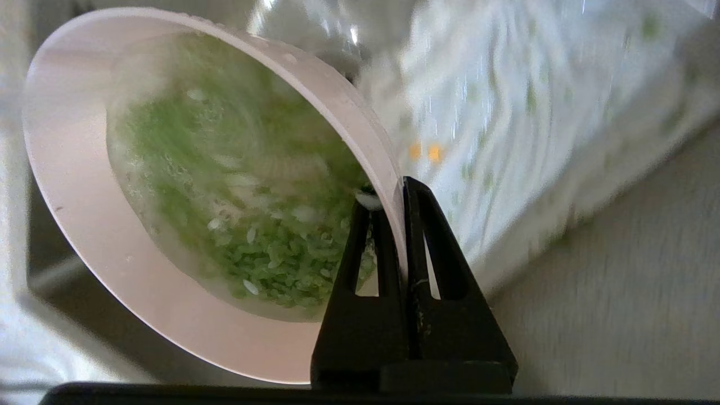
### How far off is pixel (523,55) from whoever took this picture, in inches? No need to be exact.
13 in.

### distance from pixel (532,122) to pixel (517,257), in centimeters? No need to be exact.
14 cm.

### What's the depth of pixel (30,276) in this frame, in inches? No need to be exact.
13 in.

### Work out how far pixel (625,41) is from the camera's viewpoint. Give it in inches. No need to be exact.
12 in.

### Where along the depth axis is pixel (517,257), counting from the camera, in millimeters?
376 mm.

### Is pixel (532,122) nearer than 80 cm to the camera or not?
Yes.

